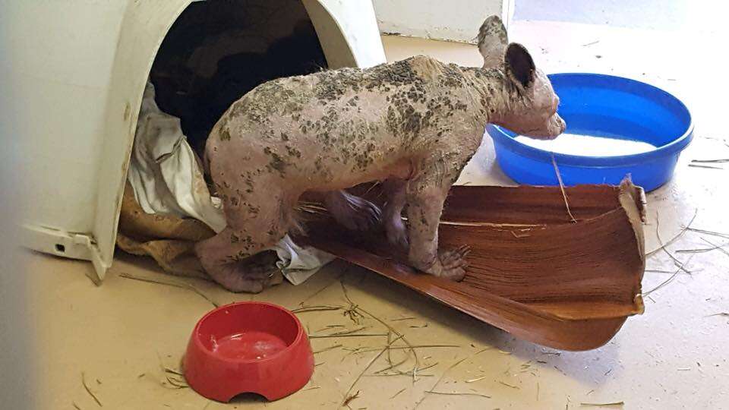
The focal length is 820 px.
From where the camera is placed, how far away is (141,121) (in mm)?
2332

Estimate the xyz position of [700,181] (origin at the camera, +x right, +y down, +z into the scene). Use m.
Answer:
(1.16, -0.08, 2.82)

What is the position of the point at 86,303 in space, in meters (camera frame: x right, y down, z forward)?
(-0.72, 0.25, 2.11)

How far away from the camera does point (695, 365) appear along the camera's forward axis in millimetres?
1982

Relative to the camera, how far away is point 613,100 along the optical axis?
2982mm

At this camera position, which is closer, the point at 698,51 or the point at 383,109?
the point at 383,109

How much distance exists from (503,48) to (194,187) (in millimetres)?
916

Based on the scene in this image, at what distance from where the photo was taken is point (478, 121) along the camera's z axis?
6.66 ft

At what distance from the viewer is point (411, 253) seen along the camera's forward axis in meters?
2.11

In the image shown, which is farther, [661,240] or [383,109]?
[661,240]

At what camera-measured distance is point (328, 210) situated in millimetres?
2348

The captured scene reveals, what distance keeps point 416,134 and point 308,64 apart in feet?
2.96

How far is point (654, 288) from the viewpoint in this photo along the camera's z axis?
226 cm

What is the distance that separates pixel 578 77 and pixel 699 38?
1.56m

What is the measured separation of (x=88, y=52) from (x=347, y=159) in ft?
2.42

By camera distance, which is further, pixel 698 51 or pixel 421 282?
pixel 698 51

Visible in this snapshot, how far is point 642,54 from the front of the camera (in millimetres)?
3938

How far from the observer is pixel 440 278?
6.91 feet

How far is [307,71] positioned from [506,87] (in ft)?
2.87

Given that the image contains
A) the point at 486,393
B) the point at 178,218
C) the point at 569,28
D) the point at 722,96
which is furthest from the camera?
the point at 569,28

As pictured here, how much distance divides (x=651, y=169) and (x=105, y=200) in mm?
1651

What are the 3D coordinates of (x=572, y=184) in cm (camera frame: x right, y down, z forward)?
(65, -6, 254)

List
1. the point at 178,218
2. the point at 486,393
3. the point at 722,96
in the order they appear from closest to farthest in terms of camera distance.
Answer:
the point at 486,393
the point at 178,218
the point at 722,96
